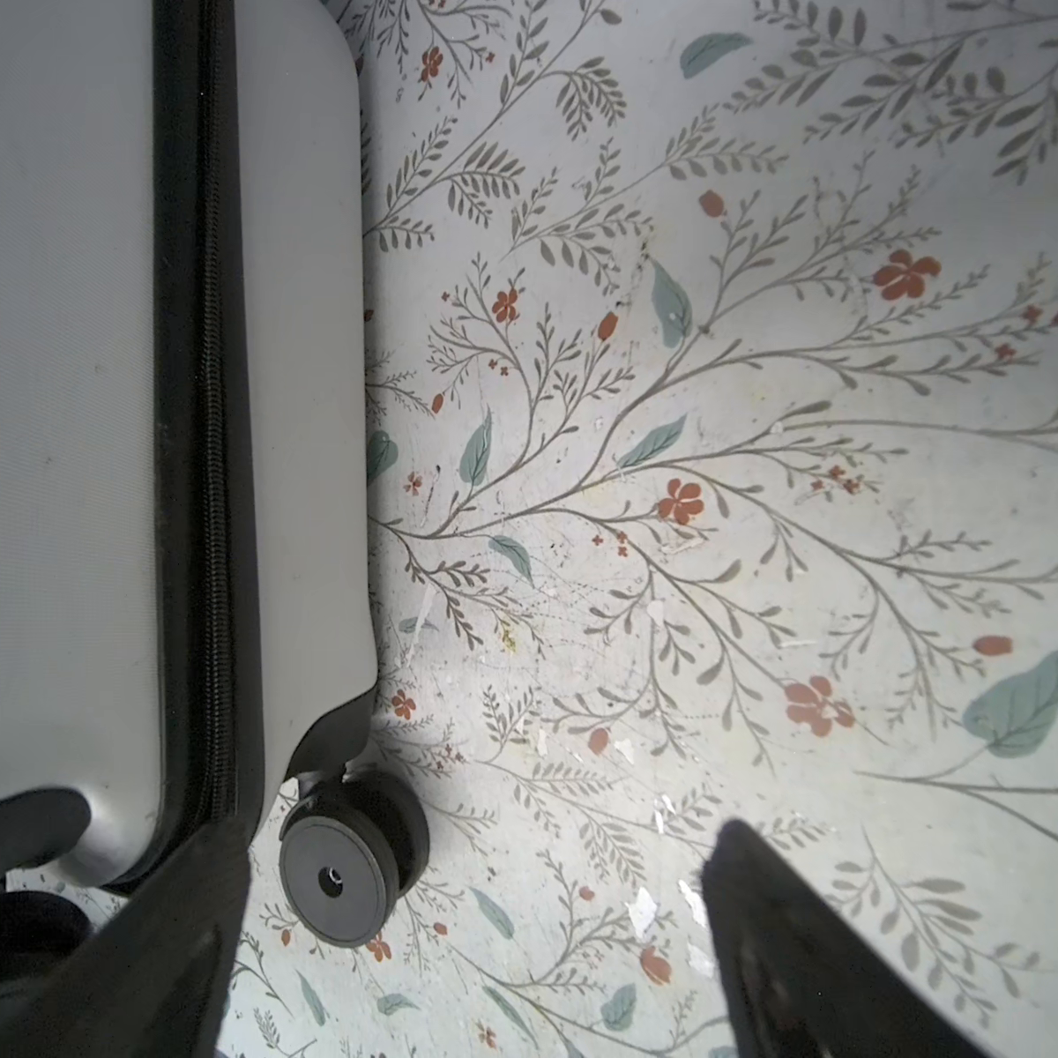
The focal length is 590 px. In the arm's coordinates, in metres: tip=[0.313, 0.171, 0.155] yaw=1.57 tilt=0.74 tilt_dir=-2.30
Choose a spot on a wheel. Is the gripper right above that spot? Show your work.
Wheel: at (353, 835)
Spot straight below the gripper: (697, 665)
Offset right in the image: about -0.132 m
Offset up in the image: about -0.077 m
Image right, in the arm's axes = (cos(yaw), sin(yaw)) = (cos(1.57), sin(1.57)) = (0.001, 1.000)
Image up, in the arm's axes = (-sin(yaw), cos(yaw)) = (-1.000, 0.001)
Move = offset right * image right + offset up * image up = -0.132 * (0.001, 1.000) + (-0.077) * (-1.000, 0.001) = (0.077, -0.132) m
Target = tip + move = (0.313, 0.171) + (0.077, -0.132) = (0.390, 0.039) m
Distance to move = sqrt(0.077^2 + (-0.132)^2) = 0.153 m
Lined up (within 0.02 m)? 0.153 >= 0.02, so no
